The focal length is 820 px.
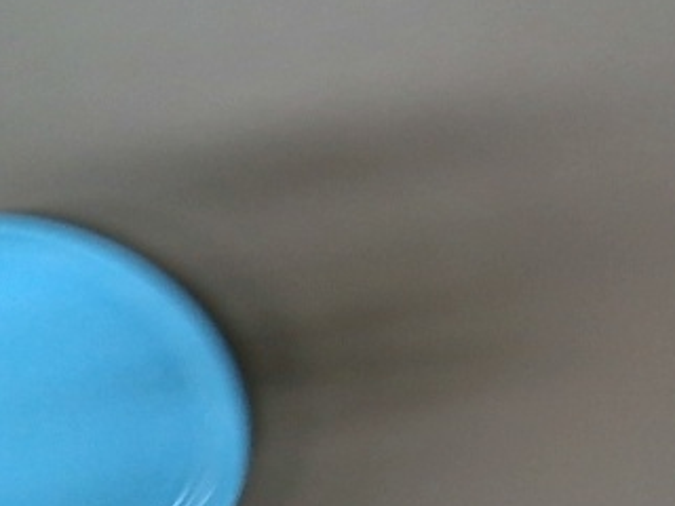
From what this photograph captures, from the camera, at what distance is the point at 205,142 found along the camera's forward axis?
1.159 ft

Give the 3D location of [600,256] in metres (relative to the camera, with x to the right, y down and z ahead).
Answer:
(0.125, 0.001, 0.378)

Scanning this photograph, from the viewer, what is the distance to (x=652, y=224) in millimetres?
376

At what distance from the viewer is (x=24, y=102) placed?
0.345 m

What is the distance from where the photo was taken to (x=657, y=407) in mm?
401

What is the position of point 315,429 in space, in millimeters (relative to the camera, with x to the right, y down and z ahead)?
(-10, 84, 390)

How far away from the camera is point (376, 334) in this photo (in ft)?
1.246

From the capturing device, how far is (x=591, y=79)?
1.173 feet

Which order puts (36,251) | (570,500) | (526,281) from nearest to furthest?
(36,251), (526,281), (570,500)

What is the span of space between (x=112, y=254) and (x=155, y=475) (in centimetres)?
10.7

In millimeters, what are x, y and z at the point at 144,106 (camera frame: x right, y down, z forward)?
(-79, -60, 348)

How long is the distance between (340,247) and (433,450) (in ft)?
0.371

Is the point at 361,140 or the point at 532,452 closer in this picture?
the point at 361,140

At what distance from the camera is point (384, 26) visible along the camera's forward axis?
347 millimetres

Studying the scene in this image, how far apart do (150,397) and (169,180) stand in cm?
9.7

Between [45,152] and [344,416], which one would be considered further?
[344,416]

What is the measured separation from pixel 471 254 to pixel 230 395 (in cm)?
12.5

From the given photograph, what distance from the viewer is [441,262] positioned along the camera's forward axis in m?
0.374

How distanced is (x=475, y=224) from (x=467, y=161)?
0.029 m

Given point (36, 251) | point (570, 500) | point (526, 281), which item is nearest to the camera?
point (36, 251)

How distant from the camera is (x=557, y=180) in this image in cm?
36.8

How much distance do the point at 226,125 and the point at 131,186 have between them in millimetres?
48

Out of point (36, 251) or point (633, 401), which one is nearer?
point (36, 251)
